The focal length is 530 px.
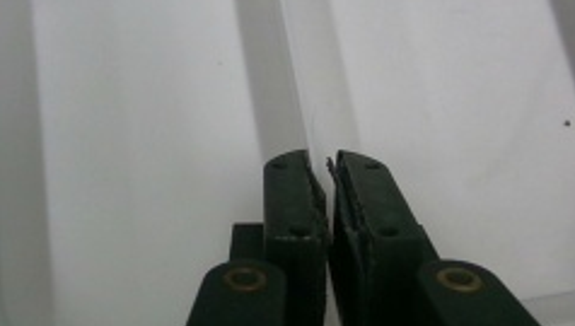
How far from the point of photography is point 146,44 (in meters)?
0.214

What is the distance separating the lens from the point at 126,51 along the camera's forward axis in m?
0.214

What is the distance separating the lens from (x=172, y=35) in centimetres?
21.5

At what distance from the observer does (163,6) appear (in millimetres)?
217

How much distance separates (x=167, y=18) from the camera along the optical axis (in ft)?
0.709

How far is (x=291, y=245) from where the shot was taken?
81 millimetres

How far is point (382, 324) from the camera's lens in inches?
3.20
